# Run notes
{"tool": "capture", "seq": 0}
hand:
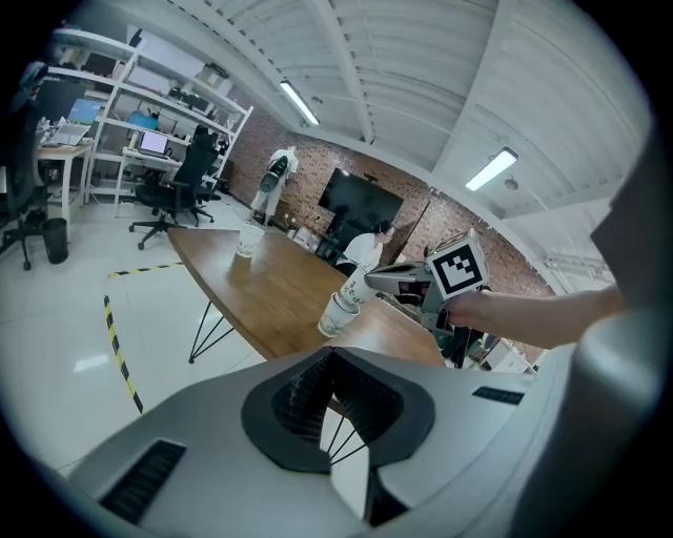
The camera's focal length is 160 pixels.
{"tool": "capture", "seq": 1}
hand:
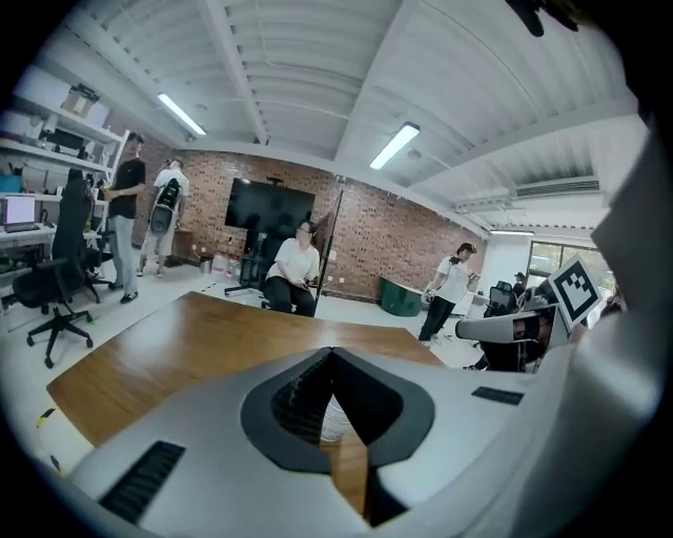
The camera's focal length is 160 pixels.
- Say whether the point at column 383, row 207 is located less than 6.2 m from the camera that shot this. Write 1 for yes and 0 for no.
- 1
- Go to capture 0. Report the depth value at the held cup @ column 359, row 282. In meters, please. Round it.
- 0.3 m.
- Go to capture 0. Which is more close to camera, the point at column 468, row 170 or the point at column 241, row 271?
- The point at column 241, row 271.
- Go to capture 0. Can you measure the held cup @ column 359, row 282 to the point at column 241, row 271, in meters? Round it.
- 0.3 m.
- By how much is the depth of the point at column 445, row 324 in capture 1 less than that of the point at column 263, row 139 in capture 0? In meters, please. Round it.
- 0.7 m.
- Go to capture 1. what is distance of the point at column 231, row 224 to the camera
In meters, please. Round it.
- 2.0 m.
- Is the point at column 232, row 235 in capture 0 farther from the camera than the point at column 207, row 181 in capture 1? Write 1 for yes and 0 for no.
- 0
